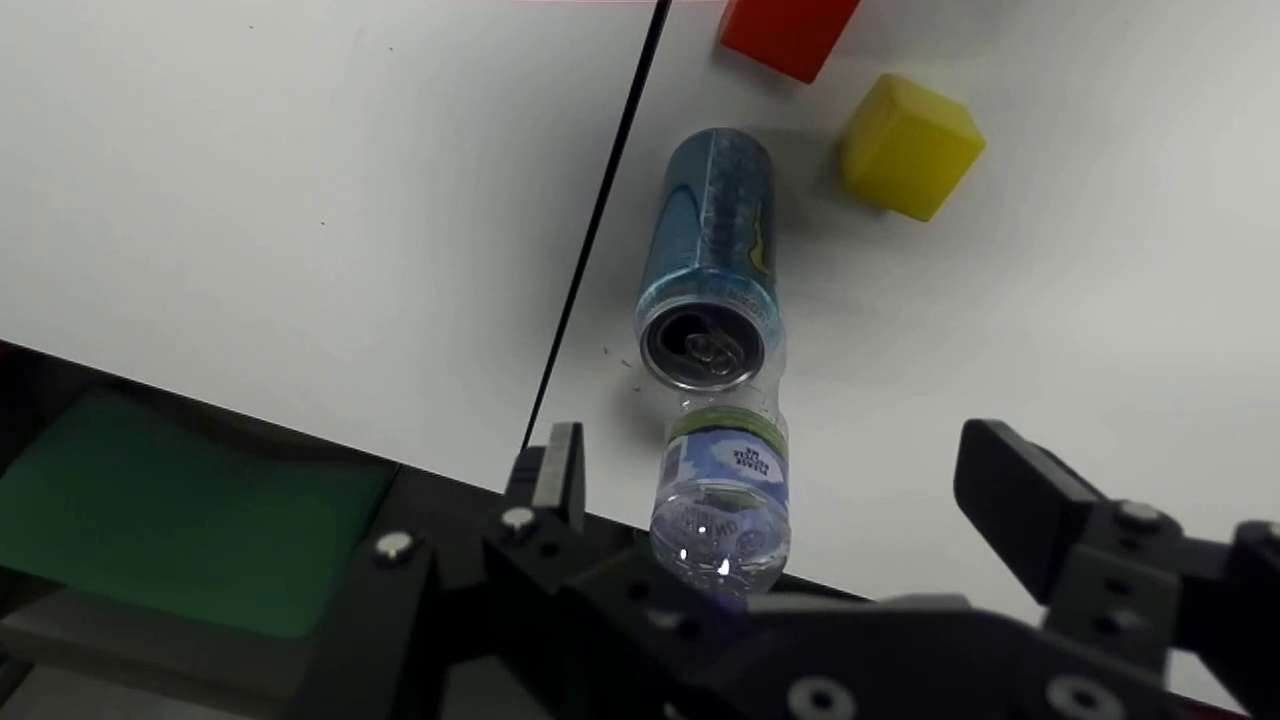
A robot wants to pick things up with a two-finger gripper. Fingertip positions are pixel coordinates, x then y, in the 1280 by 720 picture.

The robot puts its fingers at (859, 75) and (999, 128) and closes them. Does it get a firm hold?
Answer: Yes

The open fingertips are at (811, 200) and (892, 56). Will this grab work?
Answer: No

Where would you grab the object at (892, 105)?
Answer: [[824, 159], [990, 128]]

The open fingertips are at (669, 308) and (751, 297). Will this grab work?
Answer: No

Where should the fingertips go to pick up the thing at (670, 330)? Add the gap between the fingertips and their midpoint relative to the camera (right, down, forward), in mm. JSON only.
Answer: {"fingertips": [[616, 296], [804, 311]], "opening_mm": 86, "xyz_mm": [36, -25, 314]}

